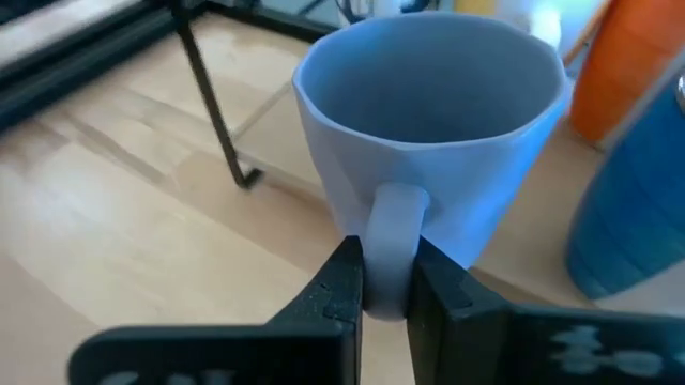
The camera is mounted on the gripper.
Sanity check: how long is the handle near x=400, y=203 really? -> 1.4 inches.
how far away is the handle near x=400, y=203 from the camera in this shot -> 3.8 inches.
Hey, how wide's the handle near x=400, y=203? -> 0.5 inches.
